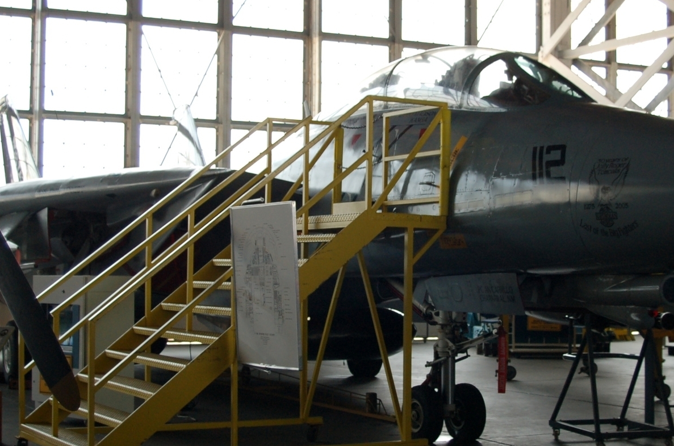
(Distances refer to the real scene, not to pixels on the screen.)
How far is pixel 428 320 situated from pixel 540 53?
612 inches

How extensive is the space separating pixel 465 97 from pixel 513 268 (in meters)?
1.39

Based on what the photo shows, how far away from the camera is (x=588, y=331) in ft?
24.6

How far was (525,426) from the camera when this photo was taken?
28.6 feet

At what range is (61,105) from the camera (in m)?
19.8

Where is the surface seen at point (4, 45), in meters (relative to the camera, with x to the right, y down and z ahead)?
(-6.65, -3.57, 19.61)

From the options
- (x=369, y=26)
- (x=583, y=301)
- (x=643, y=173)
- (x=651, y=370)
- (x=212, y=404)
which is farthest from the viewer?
(x=369, y=26)

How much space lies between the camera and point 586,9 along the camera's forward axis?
23272mm

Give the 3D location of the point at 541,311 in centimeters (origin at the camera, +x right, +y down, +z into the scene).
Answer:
(153, 66, 708)

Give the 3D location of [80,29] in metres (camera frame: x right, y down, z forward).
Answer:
(-5.27, -3.99, 20.07)

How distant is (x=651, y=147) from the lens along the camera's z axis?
5.61m

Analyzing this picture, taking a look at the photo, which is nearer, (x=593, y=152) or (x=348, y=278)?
(x=593, y=152)

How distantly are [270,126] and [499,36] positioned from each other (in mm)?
16010

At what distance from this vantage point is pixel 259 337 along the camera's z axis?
6.27 metres

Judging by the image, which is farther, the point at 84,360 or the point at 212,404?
the point at 212,404

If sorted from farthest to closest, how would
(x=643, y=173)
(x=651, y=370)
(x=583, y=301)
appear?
(x=651, y=370), (x=583, y=301), (x=643, y=173)

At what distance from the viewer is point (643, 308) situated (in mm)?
6276

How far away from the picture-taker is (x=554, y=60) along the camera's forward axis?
2162cm

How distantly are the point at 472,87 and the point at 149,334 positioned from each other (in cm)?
322

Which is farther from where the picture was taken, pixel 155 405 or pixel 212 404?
pixel 212 404

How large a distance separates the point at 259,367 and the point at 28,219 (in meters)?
3.72

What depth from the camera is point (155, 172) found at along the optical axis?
10451 mm

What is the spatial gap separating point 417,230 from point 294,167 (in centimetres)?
265
